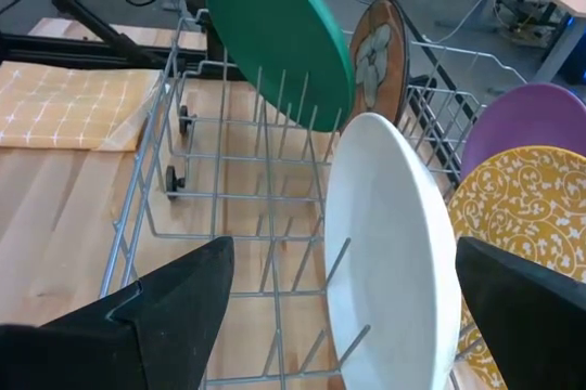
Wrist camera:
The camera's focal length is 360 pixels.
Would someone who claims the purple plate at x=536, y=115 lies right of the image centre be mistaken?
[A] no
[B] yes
[A] no
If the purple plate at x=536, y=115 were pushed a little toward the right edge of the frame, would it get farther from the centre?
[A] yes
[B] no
[A] yes
